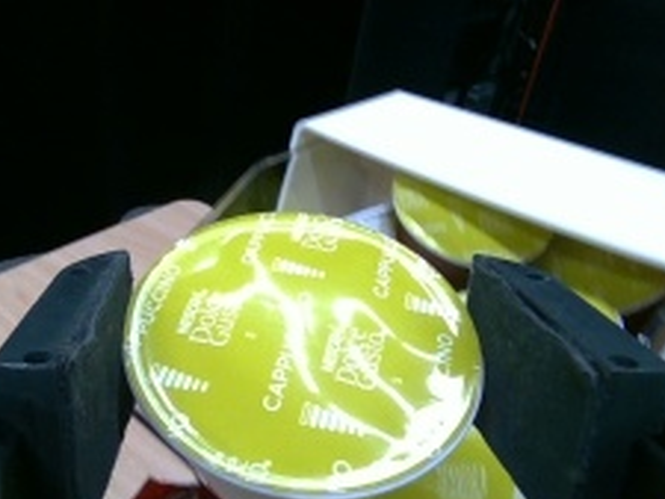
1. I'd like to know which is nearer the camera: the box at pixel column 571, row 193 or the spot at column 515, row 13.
the box at pixel column 571, row 193
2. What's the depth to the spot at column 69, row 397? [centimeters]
6.7 cm
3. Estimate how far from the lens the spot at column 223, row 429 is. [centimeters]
8.2 cm
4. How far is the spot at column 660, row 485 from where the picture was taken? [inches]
2.9 in
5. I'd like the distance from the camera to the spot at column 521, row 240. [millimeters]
211 mm
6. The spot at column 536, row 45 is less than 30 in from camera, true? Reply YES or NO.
NO
